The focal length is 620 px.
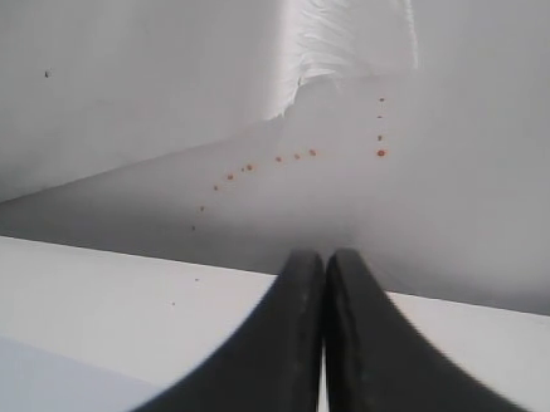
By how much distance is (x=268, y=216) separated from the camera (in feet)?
2.522

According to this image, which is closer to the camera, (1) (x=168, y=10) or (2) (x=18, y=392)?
(2) (x=18, y=392)

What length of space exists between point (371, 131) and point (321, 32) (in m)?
0.126

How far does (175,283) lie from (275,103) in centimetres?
22.4

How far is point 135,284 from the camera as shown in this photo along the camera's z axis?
2.259 ft

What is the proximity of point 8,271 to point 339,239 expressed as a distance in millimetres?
370

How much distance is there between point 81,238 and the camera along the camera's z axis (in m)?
0.856

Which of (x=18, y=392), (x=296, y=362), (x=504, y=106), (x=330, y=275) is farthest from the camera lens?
(x=504, y=106)

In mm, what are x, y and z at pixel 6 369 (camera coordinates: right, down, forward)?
(-224, 136, 555)

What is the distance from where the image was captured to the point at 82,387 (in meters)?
0.539

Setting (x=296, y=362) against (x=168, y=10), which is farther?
(x=168, y=10)

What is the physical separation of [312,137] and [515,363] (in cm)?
31.9

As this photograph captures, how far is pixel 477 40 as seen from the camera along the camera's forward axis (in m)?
0.631

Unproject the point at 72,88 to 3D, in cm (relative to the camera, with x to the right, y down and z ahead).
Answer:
(-24.6, -14.4, 76.8)

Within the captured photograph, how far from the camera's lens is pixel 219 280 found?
0.705m

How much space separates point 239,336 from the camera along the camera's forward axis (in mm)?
85

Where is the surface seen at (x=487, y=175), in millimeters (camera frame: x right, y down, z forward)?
(237, -34, 679)

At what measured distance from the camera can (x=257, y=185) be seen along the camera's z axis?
2.483ft

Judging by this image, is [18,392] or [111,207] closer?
[18,392]

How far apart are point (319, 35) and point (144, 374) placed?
14.92 inches

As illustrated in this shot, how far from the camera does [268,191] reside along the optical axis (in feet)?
2.482

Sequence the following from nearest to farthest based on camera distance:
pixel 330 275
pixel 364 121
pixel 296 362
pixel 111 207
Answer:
pixel 296 362 < pixel 330 275 < pixel 364 121 < pixel 111 207

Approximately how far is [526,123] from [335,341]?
0.621 metres
